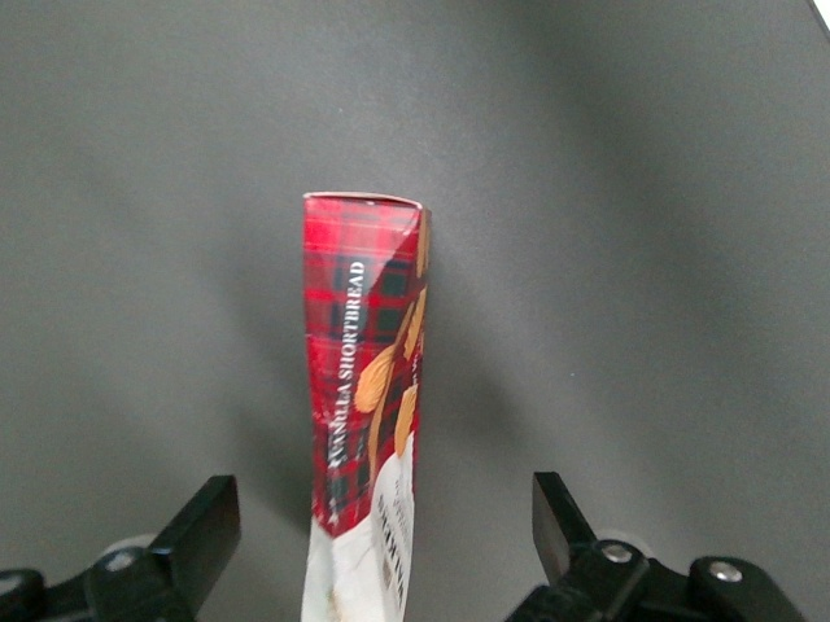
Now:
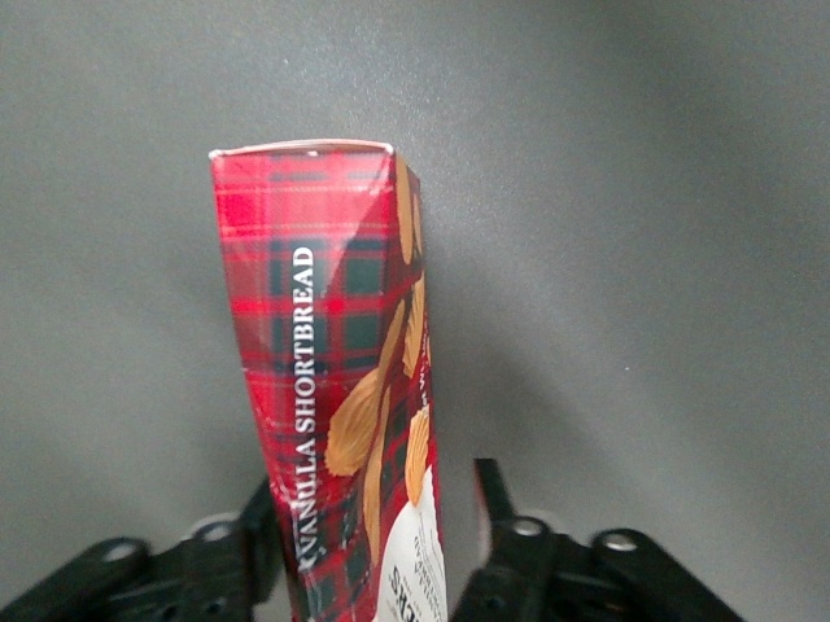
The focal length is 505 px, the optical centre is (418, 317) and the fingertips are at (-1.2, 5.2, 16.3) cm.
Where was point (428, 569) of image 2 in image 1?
[403, 507]
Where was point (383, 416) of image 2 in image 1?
[387, 382]
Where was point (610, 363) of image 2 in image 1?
[560, 369]
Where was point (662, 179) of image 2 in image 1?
[613, 234]
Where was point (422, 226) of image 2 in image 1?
[429, 248]
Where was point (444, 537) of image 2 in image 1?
[416, 489]
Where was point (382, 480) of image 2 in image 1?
[380, 430]
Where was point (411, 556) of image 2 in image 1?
[392, 493]
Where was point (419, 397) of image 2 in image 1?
[411, 376]
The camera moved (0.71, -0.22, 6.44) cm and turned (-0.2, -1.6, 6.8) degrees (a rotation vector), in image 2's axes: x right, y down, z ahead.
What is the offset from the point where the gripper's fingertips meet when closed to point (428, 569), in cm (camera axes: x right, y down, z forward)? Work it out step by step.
Match in image 1: (403, 507)
Lens distortion: small
With the camera's turn undone = (403, 507) rotated by (0.2, 1.6, -6.8) degrees = (440, 505)
Shift in y = 505 - 569 = -64 px
Pixels from centre = 505 - 317 = 188 px
Depth = (focal length * move down - pixels from centre * move ahead) / shift = (505 * (-0.22) - 188 * 6.44) / (-64) = (-111.1 - 1210.72) / (-64) = -1321.82 / (-64) = 20.7 cm
Right of the camera = (x - centre x) * depth / focal length = (428 - 418) * 20.7 / 505 = 0.4 cm
Down from the camera = (y - centre y) * depth / focal length = (569 - 317) * 20.7 / 505 = 10.3 cm
Offset = (right, down, depth) - fingertips = (0.4, 10.3, 20.7) - (-1.2, 5.2, 16.3) = (1.6, 5.1, 4.4) cm
Between the fingers? no
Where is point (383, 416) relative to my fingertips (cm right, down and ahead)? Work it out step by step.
Match in image 1: (387, 382)
Lens distortion: small
With the camera's turn undone = (387, 382) rotated by (0.2, 1.6, -6.8) degrees = (409, 383)
Shift in y = 383 - 416 = -33 px
Pixels from centre = 383 - 317 = 66 px
Depth = (focal length * move down - pixels from centre * move ahead) / shift = (505 * (-0.22) - 66 * 6.44) / (-33) = (-111.1 - 425.04) / (-33) = -536.14 / (-33) = 16.2 cm
Right of the camera = (x - centre x) * depth / focal length = (383 - 418) * 16.2 / 505 = -1.1 cm
Down from the camera = (y - centre y) * depth / focal length = (416 - 317) * 16.2 / 505 = 3.2 cm
Offset = (right, down, depth) - fingertips = (-1.1, 3.2, 16.2) - (-1.2, 5.2, 16.3) = (0.1, -2.0, -0.1) cm
Between the fingers? no
